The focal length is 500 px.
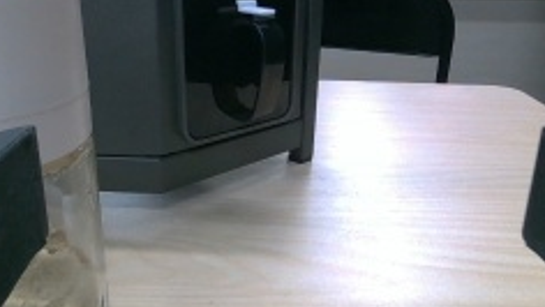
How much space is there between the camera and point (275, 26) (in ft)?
0.877

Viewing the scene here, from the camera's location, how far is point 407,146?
15.63 inches

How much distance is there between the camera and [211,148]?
279mm

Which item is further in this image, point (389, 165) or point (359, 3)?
point (359, 3)

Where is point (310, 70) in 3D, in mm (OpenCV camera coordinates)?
(24, -53, 318)

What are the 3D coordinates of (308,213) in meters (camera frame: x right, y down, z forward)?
(0.019, 0.033, 0.283)

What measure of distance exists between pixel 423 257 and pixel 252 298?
88mm

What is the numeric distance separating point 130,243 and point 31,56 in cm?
14.2

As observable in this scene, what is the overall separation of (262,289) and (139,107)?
106 mm

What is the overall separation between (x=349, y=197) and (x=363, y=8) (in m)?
0.726

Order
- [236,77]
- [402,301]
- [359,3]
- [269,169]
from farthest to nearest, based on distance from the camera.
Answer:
[359,3] > [269,169] > [236,77] > [402,301]

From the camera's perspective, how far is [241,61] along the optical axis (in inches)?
10.62

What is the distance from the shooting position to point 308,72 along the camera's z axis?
31.7 centimetres

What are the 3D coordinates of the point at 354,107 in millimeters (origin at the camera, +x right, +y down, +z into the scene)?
(80, -47, 504)

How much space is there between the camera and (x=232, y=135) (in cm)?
28.9

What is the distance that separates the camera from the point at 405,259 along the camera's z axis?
0.802 feet

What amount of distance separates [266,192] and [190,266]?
0.291 ft

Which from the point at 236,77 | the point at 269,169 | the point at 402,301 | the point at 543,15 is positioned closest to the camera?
the point at 402,301

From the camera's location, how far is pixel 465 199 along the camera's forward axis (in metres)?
0.310

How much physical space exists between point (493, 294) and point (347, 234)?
0.070 m

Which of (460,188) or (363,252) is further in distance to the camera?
(460,188)

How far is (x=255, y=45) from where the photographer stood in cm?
26.2

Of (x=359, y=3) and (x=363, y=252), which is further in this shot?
(x=359, y=3)
